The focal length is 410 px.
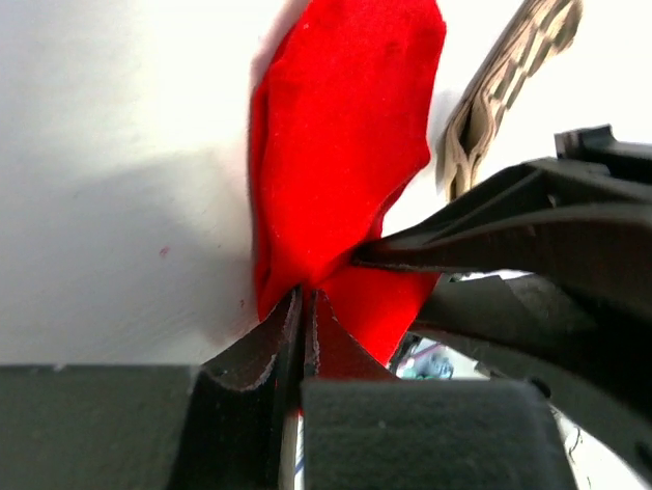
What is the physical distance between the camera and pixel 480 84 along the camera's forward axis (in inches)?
8.52

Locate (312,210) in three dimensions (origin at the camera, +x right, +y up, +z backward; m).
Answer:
(-0.004, 0.011, -0.126)

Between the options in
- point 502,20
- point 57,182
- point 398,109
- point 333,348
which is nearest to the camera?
point 57,182

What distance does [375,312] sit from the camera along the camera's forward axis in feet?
0.480

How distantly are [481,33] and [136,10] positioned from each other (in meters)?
0.179

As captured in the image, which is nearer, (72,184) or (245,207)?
(72,184)

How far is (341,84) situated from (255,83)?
0.029 metres

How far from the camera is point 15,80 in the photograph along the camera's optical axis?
54 mm

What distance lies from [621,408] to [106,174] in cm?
12.3

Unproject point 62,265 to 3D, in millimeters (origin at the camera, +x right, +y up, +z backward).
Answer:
(-47, -4, -72)

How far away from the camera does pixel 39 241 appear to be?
67 millimetres

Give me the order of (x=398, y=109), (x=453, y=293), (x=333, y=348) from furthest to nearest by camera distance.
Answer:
(x=453, y=293) → (x=398, y=109) → (x=333, y=348)

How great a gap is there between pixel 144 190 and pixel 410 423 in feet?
0.225

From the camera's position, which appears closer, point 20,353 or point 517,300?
point 20,353

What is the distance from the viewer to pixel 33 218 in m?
0.064

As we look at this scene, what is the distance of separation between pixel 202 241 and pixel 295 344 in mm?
34

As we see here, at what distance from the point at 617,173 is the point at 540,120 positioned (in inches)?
13.14

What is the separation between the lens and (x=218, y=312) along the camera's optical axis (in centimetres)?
12.0

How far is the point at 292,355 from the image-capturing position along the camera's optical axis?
8.8cm

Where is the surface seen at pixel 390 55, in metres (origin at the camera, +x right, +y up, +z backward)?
(0.019, 0.057, -0.123)

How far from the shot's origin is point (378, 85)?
0.408ft

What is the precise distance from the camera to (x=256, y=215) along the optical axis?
11.3 centimetres
